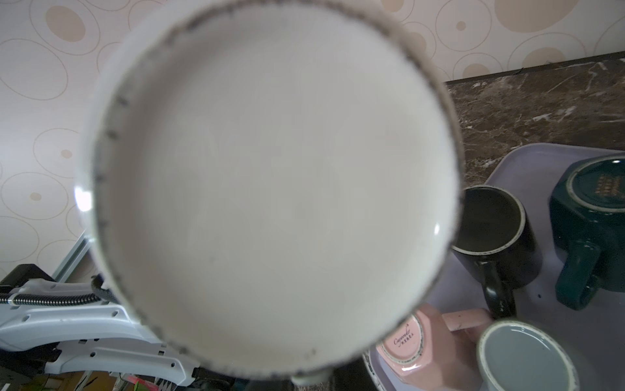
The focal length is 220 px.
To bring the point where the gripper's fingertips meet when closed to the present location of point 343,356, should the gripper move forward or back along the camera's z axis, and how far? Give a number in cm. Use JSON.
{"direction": "back", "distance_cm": 3.3}

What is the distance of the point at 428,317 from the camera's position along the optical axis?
8.30 inches

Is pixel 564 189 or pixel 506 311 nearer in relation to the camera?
pixel 564 189

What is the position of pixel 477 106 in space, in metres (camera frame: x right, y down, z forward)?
(0.321, -0.160, 0.426)

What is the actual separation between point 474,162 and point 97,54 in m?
0.79

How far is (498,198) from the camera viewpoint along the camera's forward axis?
8.93 inches

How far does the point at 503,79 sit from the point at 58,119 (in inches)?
36.36

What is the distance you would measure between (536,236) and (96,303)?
20.86 inches

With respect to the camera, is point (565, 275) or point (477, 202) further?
point (477, 202)

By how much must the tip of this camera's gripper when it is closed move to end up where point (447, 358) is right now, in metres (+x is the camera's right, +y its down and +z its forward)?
(0.124, 0.090, 0.103)

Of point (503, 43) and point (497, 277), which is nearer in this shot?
point (497, 277)

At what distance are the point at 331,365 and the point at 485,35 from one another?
590 mm

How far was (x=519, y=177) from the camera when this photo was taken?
31.1 cm

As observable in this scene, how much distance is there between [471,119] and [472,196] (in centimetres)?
25.2

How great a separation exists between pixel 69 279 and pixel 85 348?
36.4cm

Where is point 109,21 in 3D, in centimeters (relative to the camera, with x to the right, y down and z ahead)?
(-44.2, -35.0, 47.3)

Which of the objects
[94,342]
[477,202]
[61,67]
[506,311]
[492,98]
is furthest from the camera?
[61,67]

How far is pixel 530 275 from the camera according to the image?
0.785 feet

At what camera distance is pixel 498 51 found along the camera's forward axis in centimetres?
42.7

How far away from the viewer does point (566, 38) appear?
351 mm

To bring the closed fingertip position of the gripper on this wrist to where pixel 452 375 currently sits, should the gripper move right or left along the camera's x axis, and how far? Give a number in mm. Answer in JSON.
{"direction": "right", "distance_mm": 129}

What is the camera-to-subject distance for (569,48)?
1.169 feet

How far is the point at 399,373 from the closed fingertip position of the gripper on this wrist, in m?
0.17

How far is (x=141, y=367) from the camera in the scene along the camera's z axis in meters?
0.34

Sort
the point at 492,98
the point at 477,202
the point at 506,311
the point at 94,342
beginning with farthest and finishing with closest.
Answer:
the point at 492,98, the point at 94,342, the point at 477,202, the point at 506,311

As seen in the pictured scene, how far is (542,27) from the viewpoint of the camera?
1.177ft

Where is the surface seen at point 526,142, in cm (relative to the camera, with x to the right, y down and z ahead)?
(32.5, -7.3, 33.1)
